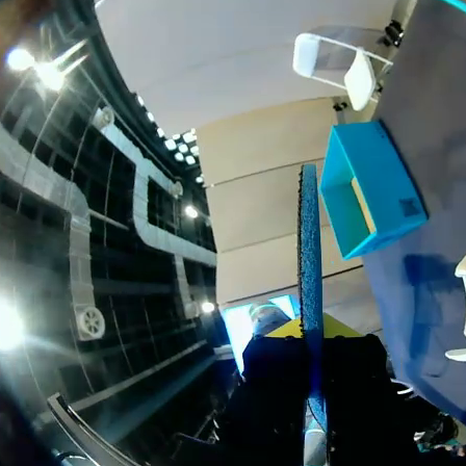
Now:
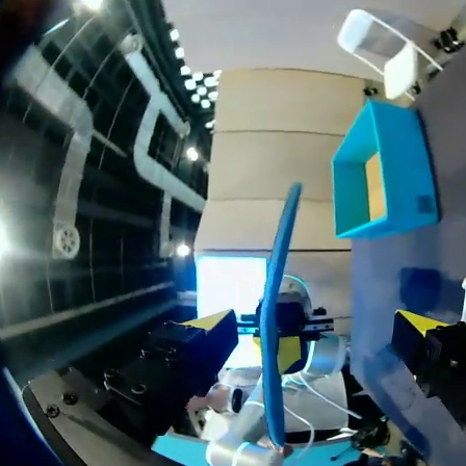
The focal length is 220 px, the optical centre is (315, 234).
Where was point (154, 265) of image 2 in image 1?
[183, 328]
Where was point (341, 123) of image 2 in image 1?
[320, 145]
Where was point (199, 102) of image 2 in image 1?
[183, 159]
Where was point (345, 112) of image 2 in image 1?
[323, 134]
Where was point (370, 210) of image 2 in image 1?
[368, 224]
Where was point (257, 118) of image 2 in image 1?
[242, 163]
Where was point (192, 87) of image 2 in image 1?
[173, 147]
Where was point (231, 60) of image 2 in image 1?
[201, 114]
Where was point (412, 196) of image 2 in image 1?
[396, 202]
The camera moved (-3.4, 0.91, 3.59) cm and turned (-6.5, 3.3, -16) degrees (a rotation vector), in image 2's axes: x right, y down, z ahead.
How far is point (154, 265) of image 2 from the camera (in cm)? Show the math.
Match in image 1: (183, 328)
Lens distortion: too large to triangulate
Depth: about 434.2 cm
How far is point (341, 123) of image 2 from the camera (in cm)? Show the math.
Match in image 1: (320, 145)
Lens distortion: too large to triangulate
Depth: about 240.5 cm
